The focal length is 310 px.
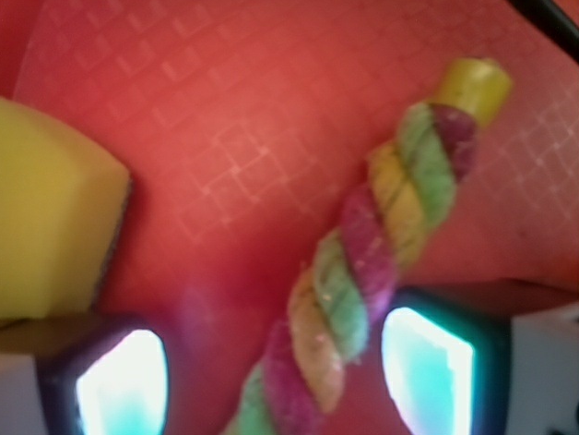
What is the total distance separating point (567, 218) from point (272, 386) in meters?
0.081

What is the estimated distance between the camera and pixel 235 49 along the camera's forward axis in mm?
65

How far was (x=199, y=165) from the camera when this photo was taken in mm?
65

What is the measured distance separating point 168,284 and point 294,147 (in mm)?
41

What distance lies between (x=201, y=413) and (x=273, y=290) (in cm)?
3.3

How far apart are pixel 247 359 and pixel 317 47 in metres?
0.070

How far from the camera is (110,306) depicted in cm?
6.4

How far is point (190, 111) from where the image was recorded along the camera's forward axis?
65 mm

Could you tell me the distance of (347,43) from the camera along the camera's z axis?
0.067 m

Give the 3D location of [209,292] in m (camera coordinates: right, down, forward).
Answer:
(-0.017, 0.016, 0.065)

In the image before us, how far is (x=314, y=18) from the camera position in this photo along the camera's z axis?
6.7 centimetres

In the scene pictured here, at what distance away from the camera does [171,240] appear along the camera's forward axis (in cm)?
6.4

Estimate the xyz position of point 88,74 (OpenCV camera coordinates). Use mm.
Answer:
(-44, -32, 63)

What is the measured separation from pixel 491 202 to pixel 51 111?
0.103 m

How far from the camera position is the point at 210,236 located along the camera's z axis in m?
0.065

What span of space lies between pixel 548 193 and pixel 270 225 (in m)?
0.068

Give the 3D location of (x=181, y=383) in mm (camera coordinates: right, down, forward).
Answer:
(-24, 37, 64)

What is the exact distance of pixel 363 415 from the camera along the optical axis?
6.7cm
